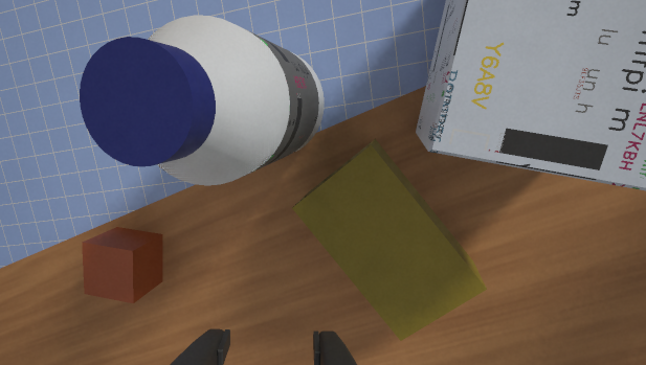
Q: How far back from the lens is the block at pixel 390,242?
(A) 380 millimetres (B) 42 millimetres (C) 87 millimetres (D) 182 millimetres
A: (D) 182 millimetres
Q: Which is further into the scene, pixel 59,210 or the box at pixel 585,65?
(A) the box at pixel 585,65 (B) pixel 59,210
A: (B) pixel 59,210
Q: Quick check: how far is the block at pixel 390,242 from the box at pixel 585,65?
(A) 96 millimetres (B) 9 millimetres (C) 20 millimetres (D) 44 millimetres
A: (A) 96 millimetres
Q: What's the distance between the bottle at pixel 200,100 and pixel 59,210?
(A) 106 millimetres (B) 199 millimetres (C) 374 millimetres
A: (B) 199 millimetres
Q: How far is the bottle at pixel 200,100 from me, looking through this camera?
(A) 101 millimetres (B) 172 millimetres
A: (A) 101 millimetres
